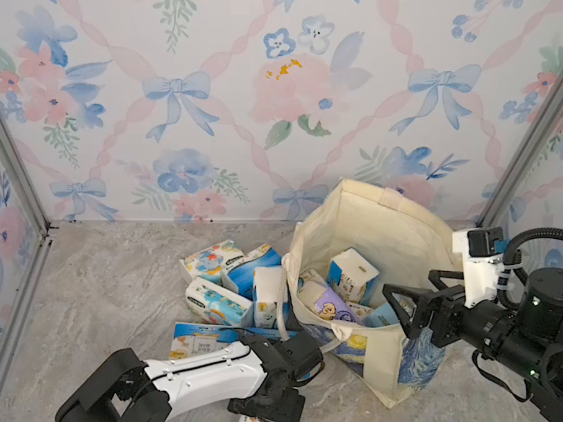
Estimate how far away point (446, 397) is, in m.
0.935
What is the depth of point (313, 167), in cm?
114.8
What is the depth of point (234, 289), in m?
1.003
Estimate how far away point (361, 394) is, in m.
0.938
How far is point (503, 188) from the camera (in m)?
1.155
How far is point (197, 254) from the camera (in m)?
1.099
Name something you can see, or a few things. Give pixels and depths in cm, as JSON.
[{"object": "blue white tissue pack", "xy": [348, 272], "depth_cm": 97.7}, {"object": "purple tissue pack", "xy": [333, 306], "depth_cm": 81.9}]
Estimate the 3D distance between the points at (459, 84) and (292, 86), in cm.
35.3
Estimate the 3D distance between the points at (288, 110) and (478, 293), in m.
0.632
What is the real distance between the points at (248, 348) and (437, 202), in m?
0.836
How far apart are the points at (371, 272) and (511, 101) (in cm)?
48.6
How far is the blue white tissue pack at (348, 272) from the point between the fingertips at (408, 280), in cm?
33.1
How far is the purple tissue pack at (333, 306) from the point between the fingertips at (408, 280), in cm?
19.3
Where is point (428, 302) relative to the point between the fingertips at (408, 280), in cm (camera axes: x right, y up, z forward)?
-1.5, -2.4, -10.3
